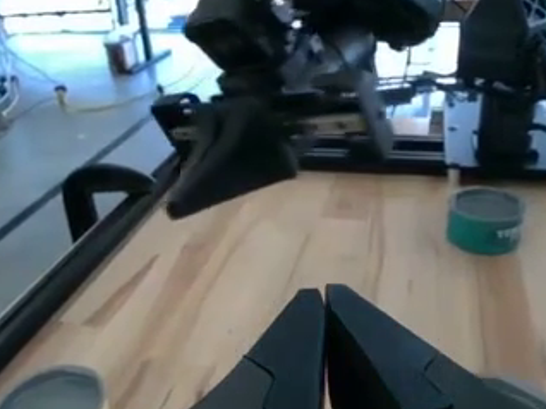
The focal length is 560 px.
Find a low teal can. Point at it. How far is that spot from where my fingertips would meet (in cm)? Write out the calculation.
Where the fingertips would meet: at (320, 310), depth ≈ 11.0 cm
Low teal can: at (486, 217), depth ≈ 47.1 cm
Forward = object depth − fingertip depth = 47.1 − 11.0 = 36.1 cm
Right of the fingertips ≈ 17.5 cm
Down from the fingertips ≈ -1.5 cm
Straight-line distance = √(forward² + right² + down²) = √(36.1² + 17.5² + (-1.5)²) = 40.1 cm
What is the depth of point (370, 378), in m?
0.073
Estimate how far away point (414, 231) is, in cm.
52.0
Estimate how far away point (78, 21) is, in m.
4.733
